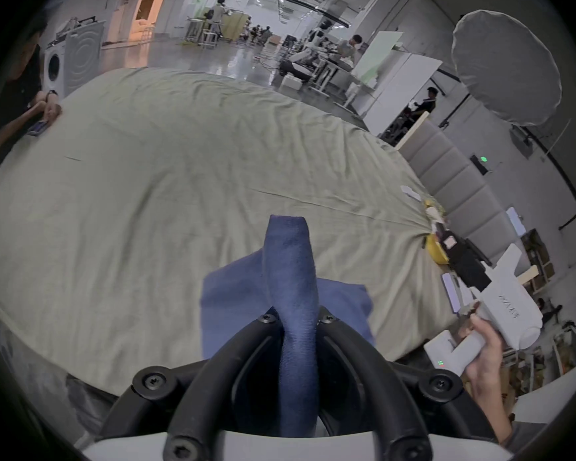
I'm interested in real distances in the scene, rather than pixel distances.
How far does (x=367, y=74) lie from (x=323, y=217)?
3.97 m

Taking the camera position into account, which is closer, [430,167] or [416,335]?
[416,335]

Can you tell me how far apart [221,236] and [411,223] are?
2.164 feet

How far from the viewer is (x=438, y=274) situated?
0.54 meters

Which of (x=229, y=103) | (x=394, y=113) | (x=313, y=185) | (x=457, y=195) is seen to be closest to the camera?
(x=313, y=185)

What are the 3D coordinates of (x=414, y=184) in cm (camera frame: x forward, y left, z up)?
(86.1, -69.3, 24.8)

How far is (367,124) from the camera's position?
2.84 metres

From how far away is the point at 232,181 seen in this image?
370 mm

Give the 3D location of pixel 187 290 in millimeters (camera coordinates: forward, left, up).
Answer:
(233, 140, -84)

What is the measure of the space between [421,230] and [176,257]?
0.79 meters

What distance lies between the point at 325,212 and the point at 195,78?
829 millimetres

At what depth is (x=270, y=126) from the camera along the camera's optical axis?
560mm

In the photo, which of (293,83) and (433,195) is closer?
(433,195)

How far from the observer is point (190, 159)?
1.160ft

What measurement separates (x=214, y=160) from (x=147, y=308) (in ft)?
1.05

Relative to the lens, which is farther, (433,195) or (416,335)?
(433,195)

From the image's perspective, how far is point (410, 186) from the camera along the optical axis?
2.684 ft

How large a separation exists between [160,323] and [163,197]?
207 millimetres

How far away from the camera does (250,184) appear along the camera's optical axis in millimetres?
386

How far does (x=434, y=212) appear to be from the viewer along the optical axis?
702mm

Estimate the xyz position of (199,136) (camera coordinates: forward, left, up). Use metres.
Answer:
(0.404, 0.225, 0.233)

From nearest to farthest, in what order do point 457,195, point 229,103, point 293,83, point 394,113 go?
point 229,103, point 457,195, point 394,113, point 293,83

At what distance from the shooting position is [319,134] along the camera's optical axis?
682 millimetres
